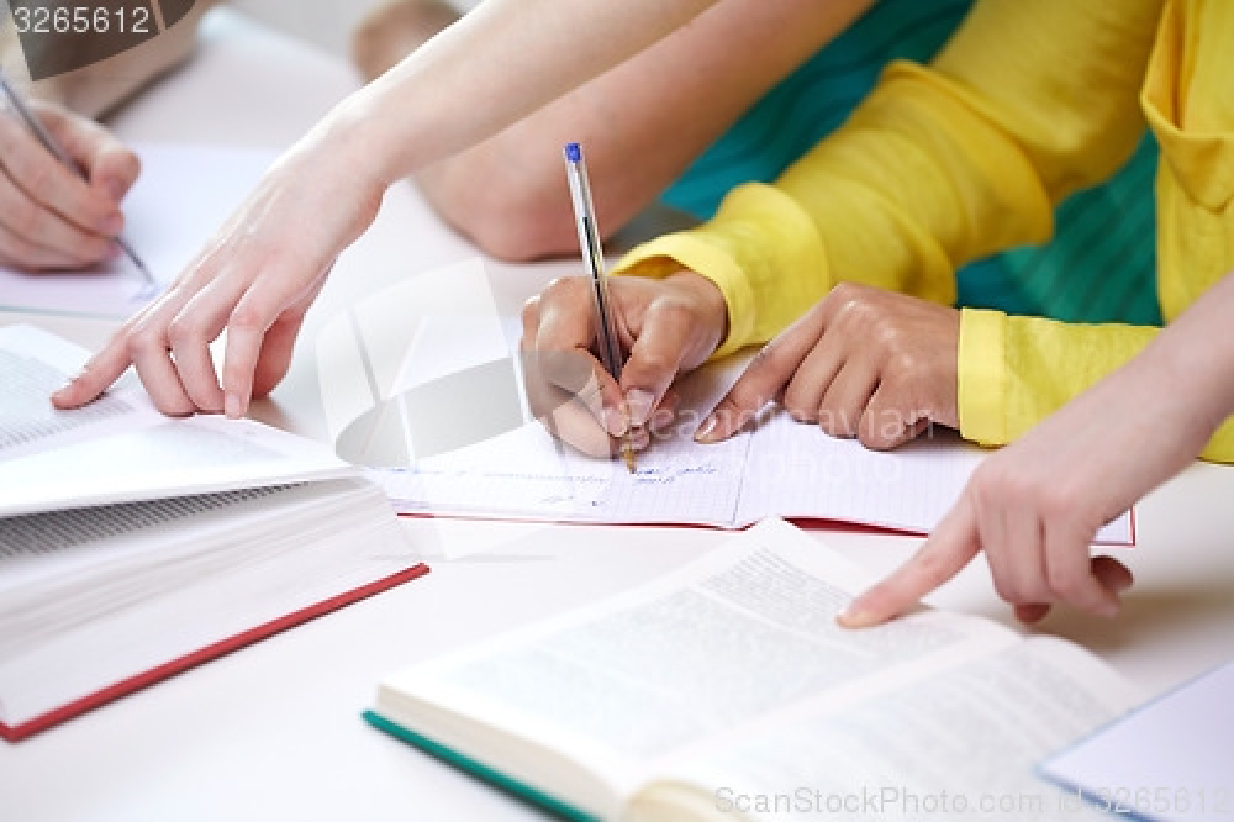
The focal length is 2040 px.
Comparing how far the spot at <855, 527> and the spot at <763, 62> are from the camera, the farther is the spot at <763, 62>.
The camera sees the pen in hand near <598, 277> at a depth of 763 millimeters.
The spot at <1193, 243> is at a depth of 819 millimeters.
